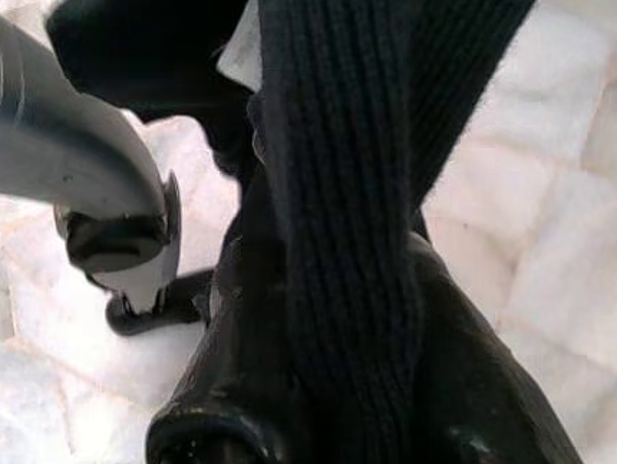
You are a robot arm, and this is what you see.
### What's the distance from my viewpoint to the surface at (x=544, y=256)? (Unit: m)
It's 0.827 metres away.

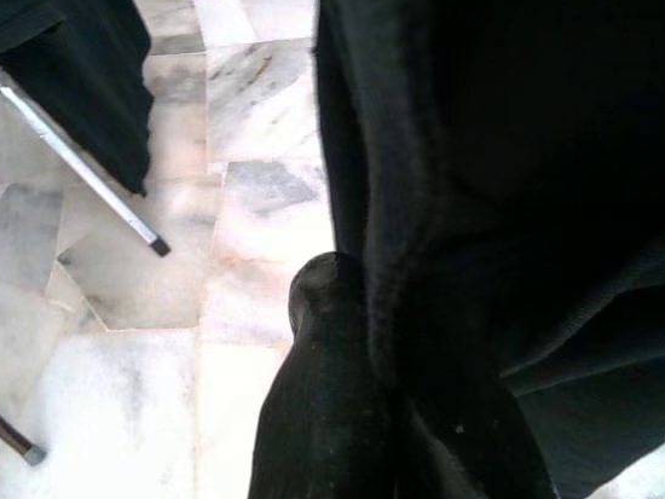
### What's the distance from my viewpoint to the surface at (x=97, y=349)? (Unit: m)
It's 0.837 metres away.

